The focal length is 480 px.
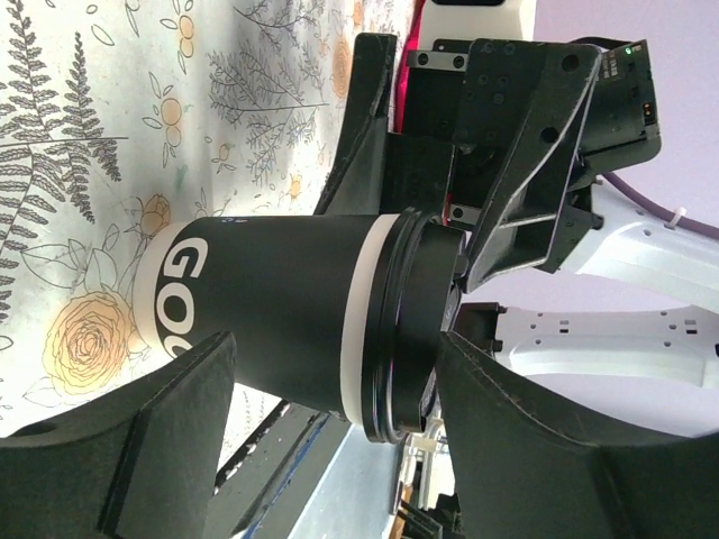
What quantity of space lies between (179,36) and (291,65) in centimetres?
11.0

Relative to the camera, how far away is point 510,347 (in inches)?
19.72

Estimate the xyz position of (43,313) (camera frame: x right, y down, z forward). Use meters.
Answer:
(-0.103, 0.014, 0.152)

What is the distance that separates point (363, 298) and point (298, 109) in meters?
0.20

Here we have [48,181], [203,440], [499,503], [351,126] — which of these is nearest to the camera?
[499,503]

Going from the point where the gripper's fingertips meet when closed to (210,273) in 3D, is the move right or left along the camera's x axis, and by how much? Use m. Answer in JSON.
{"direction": "left", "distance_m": 0.047}

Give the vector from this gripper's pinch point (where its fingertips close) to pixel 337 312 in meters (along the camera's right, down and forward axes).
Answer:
(0.000, -0.007, 0.003)

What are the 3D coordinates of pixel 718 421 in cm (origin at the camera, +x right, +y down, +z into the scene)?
(58.8, 25.0, 80.1)

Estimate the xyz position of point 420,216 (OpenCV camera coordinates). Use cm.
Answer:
(2.1, -1.8, 16.7)

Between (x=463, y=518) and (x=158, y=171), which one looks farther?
(x=158, y=171)

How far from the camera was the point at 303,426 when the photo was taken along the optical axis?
0.40 metres

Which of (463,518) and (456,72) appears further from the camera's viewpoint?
(456,72)

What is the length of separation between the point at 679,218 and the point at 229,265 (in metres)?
0.34

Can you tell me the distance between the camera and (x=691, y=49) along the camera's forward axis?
2.245 feet

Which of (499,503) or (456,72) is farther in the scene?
(456,72)

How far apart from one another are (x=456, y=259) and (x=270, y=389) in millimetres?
81

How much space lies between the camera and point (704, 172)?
28.90 inches

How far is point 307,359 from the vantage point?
157 mm

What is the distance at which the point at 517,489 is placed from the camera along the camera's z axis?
0.266ft

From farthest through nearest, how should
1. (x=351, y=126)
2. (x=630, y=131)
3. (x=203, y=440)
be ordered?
(x=630, y=131) > (x=351, y=126) > (x=203, y=440)

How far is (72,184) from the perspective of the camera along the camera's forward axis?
0.16m

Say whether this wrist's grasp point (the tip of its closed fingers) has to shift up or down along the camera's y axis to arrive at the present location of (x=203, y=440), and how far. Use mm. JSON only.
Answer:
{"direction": "down", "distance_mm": 20}

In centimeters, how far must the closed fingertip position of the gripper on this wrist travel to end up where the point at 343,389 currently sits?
1.9

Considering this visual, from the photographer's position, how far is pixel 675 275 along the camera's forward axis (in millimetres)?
365

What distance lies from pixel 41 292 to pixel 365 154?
15.8 centimetres

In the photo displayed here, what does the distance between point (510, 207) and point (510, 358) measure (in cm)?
31.7

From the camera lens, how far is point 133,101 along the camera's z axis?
178mm
